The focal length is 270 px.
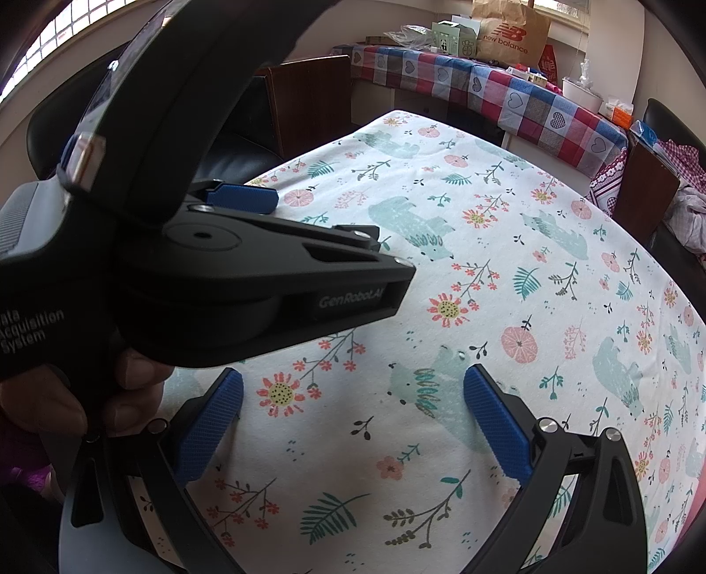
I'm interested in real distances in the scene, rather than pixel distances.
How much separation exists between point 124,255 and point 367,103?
1.35 metres

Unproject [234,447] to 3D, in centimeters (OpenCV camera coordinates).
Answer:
(-5.2, 6.8, 9.7)

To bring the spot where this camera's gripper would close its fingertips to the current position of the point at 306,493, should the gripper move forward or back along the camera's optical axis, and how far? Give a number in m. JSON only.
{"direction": "back", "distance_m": 0.042}

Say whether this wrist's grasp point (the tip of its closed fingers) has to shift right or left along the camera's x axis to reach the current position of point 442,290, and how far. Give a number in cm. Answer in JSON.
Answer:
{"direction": "right", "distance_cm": 4.7}

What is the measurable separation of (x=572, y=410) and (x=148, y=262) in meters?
0.17

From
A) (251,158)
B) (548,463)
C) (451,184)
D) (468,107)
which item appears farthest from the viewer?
(468,107)

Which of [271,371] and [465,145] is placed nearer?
[271,371]

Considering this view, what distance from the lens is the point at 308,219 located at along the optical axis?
0.18 m

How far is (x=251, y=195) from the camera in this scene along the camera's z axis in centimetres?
16.2

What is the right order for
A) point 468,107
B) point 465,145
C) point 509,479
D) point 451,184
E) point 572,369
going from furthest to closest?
point 468,107 > point 465,145 > point 451,184 > point 572,369 > point 509,479

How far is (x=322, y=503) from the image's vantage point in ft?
0.28

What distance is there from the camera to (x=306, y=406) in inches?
4.32

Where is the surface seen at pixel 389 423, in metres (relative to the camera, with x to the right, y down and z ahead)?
(0.015, 0.056, 0.105)

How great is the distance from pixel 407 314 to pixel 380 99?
1.22m

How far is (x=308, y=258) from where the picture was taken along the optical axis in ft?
0.20

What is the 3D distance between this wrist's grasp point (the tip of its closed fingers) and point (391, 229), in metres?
0.09

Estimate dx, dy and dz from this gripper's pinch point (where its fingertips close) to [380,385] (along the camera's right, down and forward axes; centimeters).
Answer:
(1.0, 0.5, -1.4)

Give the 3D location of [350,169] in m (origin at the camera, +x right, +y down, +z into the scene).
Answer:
(-0.003, -0.104, 0.215)

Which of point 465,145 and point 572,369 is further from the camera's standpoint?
point 465,145

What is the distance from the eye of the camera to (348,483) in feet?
0.29

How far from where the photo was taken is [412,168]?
0.22 metres

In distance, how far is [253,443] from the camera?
9.8 cm

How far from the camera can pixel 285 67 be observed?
13.56 inches

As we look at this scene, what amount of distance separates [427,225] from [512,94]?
820 millimetres

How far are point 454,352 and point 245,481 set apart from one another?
113mm

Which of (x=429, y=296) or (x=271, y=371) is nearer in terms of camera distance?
(x=271, y=371)

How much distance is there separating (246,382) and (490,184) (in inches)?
9.32
